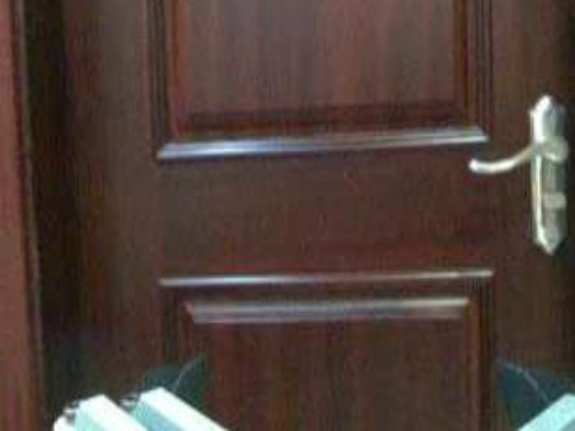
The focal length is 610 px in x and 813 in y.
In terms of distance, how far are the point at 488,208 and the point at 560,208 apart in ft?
0.293

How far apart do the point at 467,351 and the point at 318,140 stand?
29.0cm

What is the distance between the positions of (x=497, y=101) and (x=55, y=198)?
1.916 feet

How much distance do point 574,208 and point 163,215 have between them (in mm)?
545

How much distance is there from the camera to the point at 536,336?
0.784m

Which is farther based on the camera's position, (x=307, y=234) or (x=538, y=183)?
(x=307, y=234)

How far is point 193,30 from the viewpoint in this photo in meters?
0.819

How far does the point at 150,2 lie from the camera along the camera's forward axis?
2.700 ft

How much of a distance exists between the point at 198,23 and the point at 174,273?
0.259m

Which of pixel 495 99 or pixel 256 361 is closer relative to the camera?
pixel 495 99

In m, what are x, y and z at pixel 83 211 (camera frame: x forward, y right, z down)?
(0.859, -0.282, -0.006)

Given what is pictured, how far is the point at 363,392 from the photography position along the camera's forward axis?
0.827 meters

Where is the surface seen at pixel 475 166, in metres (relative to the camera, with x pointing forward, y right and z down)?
(0.730, 0.232, -0.046)

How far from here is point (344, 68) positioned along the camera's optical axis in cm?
79.3

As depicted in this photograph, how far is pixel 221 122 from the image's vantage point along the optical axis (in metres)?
0.823

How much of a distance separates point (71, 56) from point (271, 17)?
27.8 centimetres

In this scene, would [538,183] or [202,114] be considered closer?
[538,183]

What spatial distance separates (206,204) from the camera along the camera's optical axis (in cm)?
83.5

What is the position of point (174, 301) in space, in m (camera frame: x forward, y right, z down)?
(0.853, -0.154, 0.087)

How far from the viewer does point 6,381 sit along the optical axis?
30.20 inches

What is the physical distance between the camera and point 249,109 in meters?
0.816
